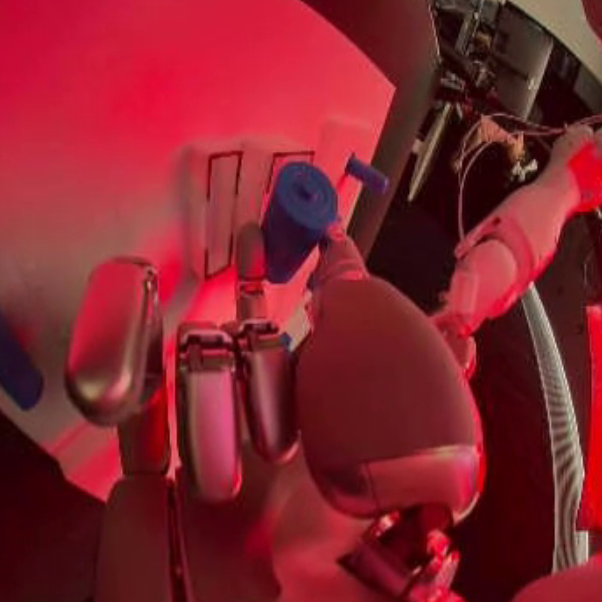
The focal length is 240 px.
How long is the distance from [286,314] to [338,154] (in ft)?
0.53

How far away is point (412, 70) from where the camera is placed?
10.50 inches

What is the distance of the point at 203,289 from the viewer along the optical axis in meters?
0.14

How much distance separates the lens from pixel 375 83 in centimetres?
19.4

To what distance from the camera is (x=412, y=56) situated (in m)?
0.24

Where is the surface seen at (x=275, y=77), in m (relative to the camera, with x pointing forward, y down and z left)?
(0.102, -0.093, 0.013)

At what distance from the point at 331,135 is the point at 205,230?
0.13 m

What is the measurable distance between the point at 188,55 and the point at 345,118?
0.15 metres

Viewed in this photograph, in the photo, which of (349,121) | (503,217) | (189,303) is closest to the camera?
(189,303)

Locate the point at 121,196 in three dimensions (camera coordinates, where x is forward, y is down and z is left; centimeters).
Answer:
(7.1, -3.2, 6.8)

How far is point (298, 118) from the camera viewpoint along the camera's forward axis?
5.22 inches

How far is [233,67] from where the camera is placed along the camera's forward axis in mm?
81

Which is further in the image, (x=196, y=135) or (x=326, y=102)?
(x=326, y=102)

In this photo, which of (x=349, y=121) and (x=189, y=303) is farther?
(x=349, y=121)

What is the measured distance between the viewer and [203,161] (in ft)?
0.29

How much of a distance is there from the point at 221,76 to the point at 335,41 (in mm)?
93

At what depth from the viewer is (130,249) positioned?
85mm

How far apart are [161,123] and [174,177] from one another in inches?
0.82

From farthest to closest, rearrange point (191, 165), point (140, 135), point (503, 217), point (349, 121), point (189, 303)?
point (503, 217) > point (349, 121) > point (189, 303) > point (191, 165) > point (140, 135)

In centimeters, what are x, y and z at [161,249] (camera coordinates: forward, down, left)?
(10.0, -2.0, 6.7)

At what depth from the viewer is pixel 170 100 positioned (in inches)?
2.69

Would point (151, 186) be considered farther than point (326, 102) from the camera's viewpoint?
No

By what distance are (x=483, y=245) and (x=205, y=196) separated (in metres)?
0.35
